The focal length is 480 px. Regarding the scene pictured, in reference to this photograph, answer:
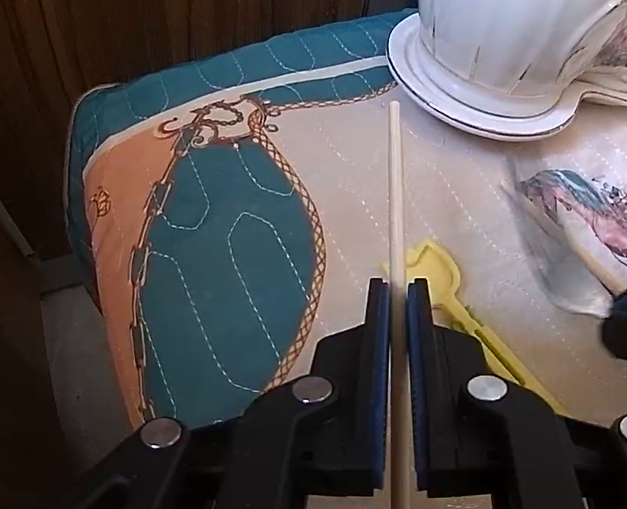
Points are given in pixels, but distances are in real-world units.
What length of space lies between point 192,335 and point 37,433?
0.416m

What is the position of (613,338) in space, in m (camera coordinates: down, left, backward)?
(0.031, -0.096, -0.136)

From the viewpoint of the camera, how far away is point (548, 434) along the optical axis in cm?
6.6

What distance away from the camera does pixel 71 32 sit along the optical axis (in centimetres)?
37.5

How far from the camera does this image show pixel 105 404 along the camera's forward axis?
0.561 metres

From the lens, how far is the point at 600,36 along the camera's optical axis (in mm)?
152

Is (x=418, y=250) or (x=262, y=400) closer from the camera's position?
(x=262, y=400)

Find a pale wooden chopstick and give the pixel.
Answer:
(394,198)

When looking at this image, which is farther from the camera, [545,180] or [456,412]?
[545,180]

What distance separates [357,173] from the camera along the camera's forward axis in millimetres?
197

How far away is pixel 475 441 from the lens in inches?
2.85

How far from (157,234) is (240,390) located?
2.61 inches

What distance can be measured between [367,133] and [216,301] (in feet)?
0.334

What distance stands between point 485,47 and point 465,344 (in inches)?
5.00

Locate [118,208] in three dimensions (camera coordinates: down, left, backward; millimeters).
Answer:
(-16, 80, -185)

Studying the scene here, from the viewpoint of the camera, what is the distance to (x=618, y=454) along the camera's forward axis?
0.061 meters

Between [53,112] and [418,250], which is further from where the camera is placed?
[53,112]

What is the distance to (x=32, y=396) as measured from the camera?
0.458 m
